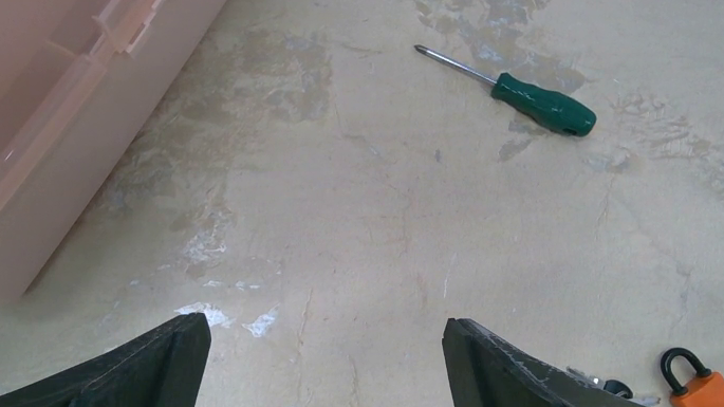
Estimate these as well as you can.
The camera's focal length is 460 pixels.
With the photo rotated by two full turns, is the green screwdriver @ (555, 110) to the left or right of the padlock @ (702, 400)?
Left

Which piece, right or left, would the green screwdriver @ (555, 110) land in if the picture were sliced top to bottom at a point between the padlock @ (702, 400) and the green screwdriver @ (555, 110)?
Left

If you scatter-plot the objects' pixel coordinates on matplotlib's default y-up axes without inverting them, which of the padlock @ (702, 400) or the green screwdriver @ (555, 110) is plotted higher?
The padlock

